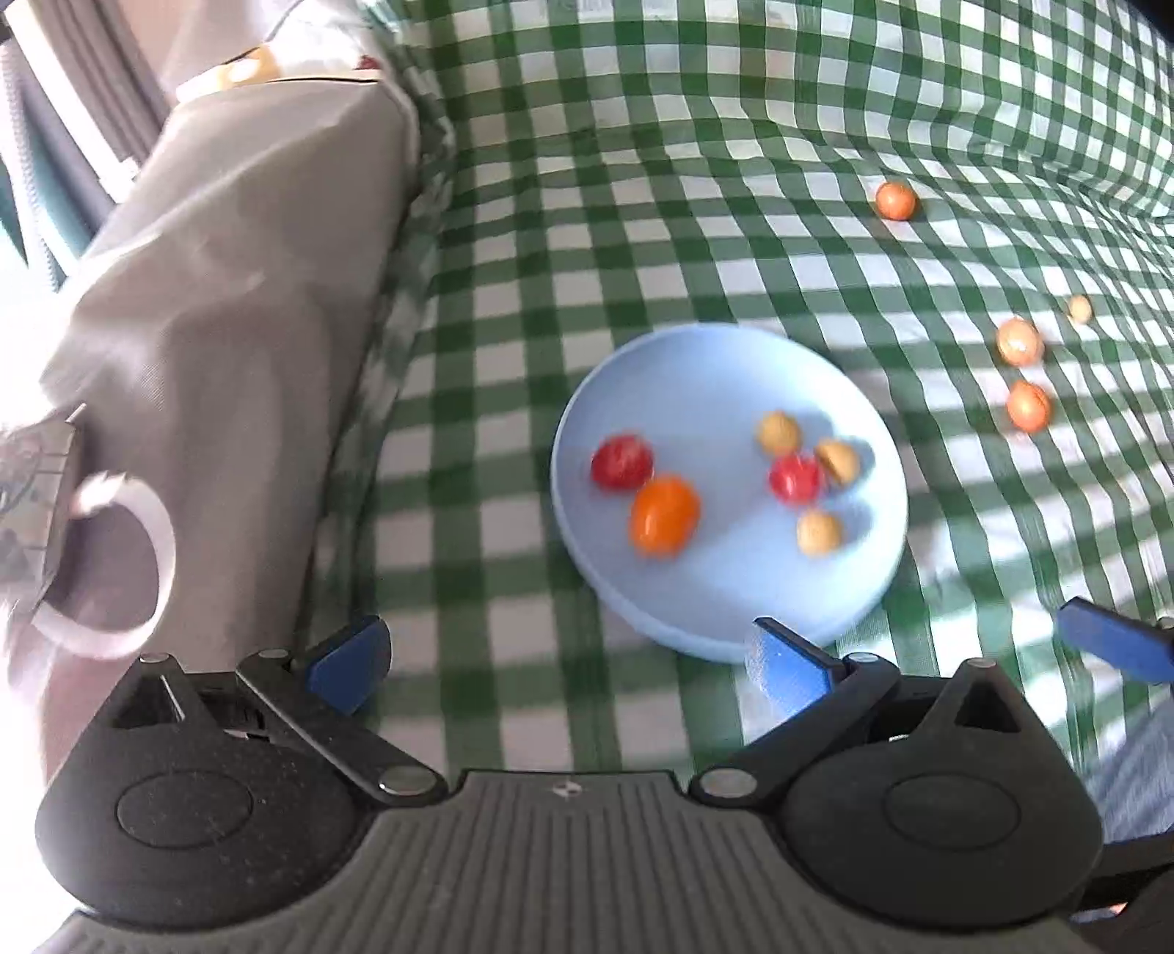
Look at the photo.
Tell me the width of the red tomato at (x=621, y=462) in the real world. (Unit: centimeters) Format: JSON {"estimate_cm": 3.3}
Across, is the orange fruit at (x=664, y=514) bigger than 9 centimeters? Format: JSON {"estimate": false}
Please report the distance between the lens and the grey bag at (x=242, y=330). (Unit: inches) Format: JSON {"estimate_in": 8.6}
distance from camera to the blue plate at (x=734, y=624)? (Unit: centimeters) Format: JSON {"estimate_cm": 25.8}
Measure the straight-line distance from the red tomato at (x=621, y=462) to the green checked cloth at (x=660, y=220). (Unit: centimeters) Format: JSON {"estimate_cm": 24.0}
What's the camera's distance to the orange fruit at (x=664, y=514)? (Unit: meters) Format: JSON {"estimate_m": 0.263}
